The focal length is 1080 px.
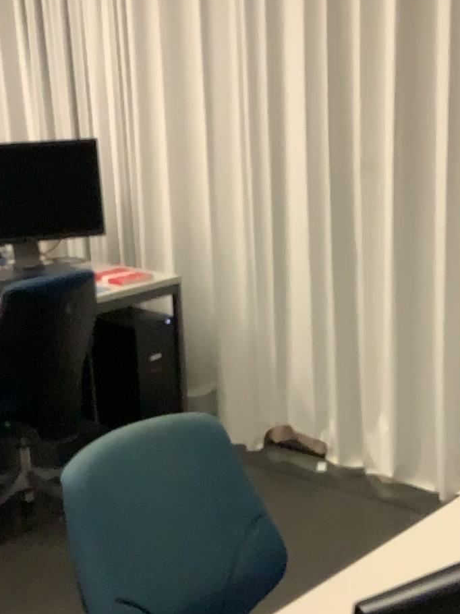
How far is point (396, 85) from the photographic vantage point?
137 inches

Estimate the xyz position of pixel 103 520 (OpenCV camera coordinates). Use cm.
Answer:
(-19, 32, 163)

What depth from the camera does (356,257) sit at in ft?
12.3

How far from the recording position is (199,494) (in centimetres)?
180

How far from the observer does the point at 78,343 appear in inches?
139

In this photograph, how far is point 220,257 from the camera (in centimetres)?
420

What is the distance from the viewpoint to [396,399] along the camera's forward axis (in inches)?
148

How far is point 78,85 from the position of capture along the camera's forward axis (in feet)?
14.8

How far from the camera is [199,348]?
4365 mm

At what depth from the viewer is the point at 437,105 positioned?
3404 millimetres

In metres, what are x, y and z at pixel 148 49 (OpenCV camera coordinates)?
(-0.31, -0.98, 4.23)
